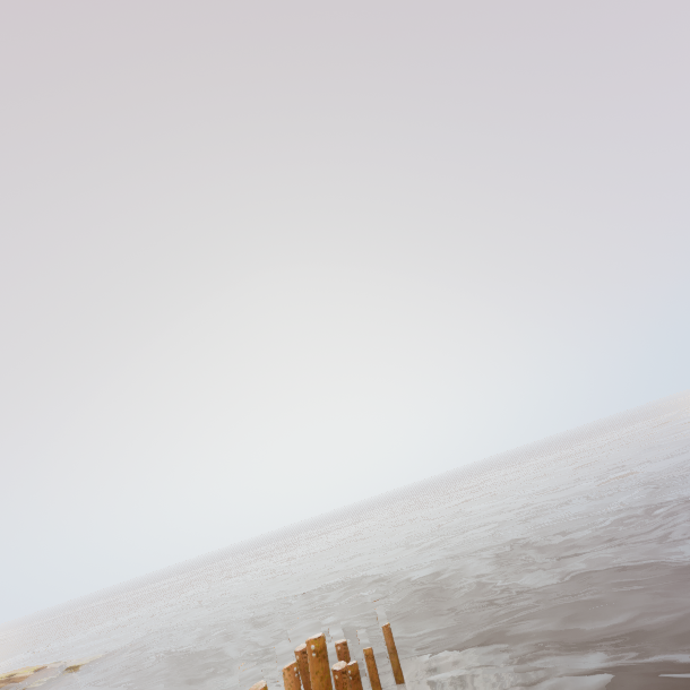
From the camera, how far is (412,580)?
18.8 metres

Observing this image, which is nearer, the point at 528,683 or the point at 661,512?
the point at 528,683

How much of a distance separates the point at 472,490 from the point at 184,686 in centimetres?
5883

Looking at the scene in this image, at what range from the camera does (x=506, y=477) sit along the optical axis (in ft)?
218

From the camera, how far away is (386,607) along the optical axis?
15.9 metres

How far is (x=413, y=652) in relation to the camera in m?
10.9

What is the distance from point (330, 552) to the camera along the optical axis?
4328 centimetres

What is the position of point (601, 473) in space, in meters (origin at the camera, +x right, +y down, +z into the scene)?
(23.41, 11.87, 33.44)

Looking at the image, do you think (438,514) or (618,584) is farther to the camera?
(438,514)

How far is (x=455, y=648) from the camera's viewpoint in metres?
10.3

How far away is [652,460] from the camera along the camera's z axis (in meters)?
30.8

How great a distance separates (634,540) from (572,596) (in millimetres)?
5122

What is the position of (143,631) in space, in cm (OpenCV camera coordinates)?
(-1791, 2552, 3181)

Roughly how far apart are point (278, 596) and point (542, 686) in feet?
79.6

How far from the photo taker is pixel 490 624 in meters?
11.0

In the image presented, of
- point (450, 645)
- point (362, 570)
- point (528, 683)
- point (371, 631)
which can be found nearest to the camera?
point (528, 683)

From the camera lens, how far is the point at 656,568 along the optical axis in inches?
435

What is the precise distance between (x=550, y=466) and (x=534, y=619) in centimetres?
5679

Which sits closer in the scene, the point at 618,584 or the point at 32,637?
the point at 618,584

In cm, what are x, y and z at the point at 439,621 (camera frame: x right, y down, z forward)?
(324, 957, 1251)

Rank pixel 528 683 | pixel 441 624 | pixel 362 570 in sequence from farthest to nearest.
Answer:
1. pixel 362 570
2. pixel 441 624
3. pixel 528 683

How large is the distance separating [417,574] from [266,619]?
30.8ft

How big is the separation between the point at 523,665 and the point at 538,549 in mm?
10006
